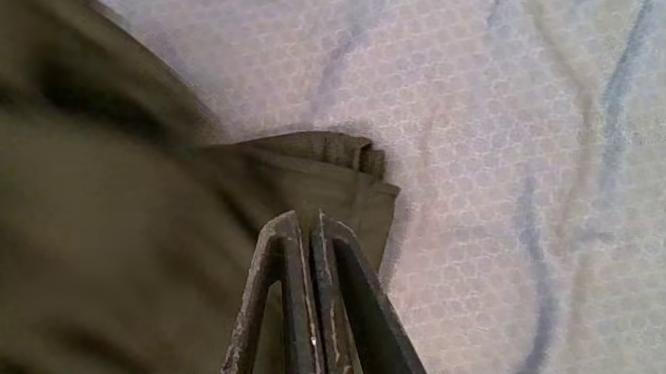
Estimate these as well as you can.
Input: How far away from the viewer does the garment at (306, 172) sit (millimeters)? Number only.
Output: 263
Input: Guess how far point (72, 314) is from the lens. Use millimeters. Number only.
Output: 244
Input: Estimate how far from the lens point (577, 123) is. Use millimeters. Number only.
Output: 274
Input: For this image, determine the depth of point (488, 250). Use millimeters. Number only.
Output: 271
Input: Give the depth of point (358, 12) relative to the camera. Use millimeters. Number only.
Output: 282
Input: Estimate the distance that separates the garment at (306, 172) and point (385, 14). Use millimeters. Number only.
Output: 83
Input: So how far is point (461, 133) from point (577, 123) (millimeters)? Number only.
Output: 50
Input: Is the camera more than 500mm away from point (461, 133)?
Output: No.
